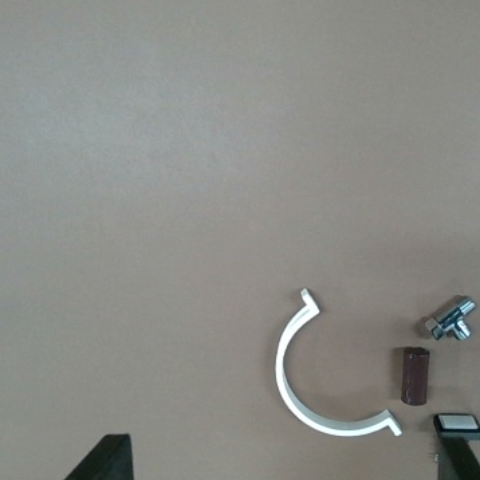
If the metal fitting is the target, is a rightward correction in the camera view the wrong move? no
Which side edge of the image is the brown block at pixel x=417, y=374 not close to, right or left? left
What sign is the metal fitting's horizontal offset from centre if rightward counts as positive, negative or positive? positive
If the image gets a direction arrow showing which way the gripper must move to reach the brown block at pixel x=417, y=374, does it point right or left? right
